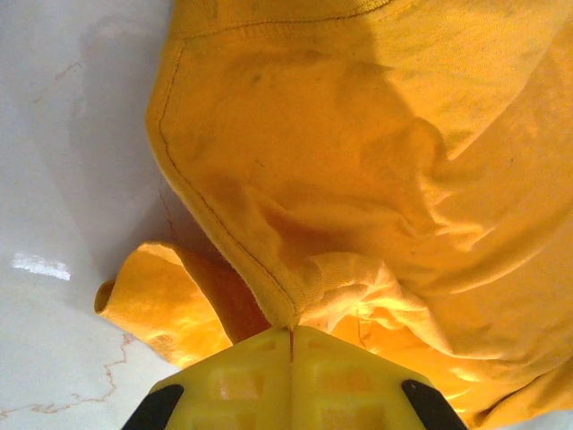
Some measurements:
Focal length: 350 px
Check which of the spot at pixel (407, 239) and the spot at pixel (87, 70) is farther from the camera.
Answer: the spot at pixel (407, 239)
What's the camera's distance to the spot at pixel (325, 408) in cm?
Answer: ~5.8 centimetres
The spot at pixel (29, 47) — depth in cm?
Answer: ~13.5 centimetres
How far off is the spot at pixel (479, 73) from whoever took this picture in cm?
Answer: ~18.1 centimetres
